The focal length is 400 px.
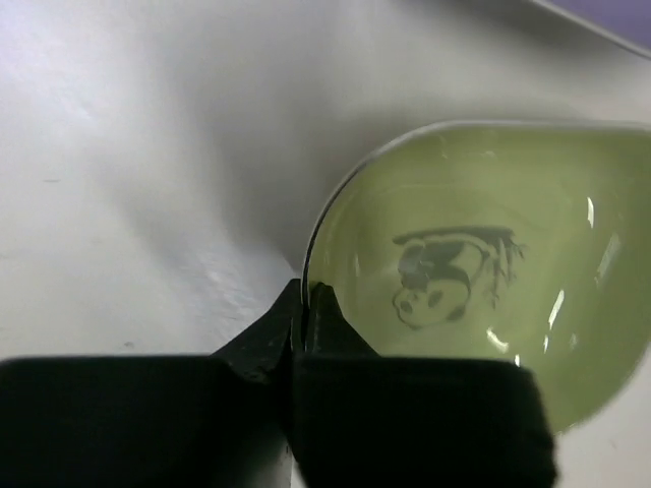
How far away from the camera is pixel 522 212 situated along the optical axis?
155mm

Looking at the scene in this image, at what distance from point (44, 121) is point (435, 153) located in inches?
4.90

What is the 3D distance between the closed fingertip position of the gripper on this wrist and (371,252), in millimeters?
28

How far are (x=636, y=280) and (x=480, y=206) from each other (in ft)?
0.267

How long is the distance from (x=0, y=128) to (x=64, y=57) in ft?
0.099

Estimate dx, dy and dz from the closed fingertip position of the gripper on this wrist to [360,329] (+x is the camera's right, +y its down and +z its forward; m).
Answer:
(0.021, 0.018, 0.019)

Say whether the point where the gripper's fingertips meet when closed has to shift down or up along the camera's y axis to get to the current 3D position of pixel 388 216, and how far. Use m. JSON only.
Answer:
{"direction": "up", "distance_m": 0.028}

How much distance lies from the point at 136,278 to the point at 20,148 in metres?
0.054

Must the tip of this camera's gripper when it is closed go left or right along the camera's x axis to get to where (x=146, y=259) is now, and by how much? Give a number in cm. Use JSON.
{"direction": "left", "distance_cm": 5.8}

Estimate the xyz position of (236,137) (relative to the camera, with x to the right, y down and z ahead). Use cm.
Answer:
(-2.8, -3.5, 12.8)

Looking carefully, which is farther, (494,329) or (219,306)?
(494,329)

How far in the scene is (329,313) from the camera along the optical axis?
0.110 m

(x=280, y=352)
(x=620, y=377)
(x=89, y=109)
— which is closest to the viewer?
(x=280, y=352)

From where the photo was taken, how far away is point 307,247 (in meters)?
0.150

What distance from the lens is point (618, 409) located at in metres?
0.230

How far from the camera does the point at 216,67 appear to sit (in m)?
0.117

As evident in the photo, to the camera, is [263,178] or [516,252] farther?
[516,252]

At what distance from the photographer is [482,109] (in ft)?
0.440

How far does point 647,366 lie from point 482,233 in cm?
14.4

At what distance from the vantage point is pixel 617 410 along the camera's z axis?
0.755 ft

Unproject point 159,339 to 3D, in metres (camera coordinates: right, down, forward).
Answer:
(-0.067, 0.037, 0.161)

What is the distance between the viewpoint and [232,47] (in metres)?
0.115

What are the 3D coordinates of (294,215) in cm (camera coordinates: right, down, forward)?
(-1.1, -1.2, 14.3)

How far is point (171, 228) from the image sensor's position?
5.48 inches

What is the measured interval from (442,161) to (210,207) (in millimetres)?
83

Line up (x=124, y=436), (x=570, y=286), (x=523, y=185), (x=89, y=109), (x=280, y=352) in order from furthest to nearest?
(x=570, y=286), (x=523, y=185), (x=89, y=109), (x=280, y=352), (x=124, y=436)

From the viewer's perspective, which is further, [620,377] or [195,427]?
[620,377]
